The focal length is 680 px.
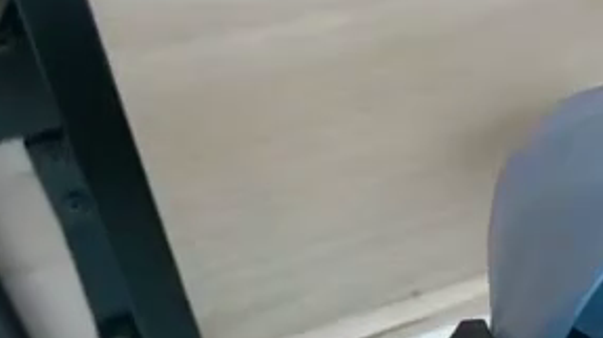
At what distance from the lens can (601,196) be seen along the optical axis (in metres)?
0.090

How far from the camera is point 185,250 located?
0.593 feet

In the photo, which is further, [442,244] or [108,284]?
[108,284]

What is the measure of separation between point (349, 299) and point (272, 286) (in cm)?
2.3

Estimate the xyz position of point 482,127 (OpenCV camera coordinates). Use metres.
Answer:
(0.051, -0.012, 0.188)

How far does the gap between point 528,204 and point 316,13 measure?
0.252ft

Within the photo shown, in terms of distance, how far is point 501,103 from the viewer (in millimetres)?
187

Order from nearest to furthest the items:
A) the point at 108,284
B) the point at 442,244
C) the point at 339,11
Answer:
1. the point at 339,11
2. the point at 442,244
3. the point at 108,284

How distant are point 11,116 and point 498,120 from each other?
0.197 meters

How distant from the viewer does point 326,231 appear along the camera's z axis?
0.615 ft

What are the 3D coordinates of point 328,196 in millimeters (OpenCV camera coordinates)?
(8, 7, 184)

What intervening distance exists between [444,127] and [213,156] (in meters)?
0.061

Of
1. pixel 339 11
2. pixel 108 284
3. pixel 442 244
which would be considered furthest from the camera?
pixel 108 284

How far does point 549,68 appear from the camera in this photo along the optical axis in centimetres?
18.7

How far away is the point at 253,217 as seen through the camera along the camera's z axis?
18.2 centimetres

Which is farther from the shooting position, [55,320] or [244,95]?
[55,320]

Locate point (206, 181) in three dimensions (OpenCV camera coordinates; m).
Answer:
(-0.022, 0.003, 0.177)

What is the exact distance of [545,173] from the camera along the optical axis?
12.2cm

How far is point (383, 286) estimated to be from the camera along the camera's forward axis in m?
0.196

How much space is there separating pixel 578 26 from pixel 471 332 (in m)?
0.123

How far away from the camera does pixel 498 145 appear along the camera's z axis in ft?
0.626

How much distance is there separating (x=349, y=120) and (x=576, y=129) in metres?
0.066
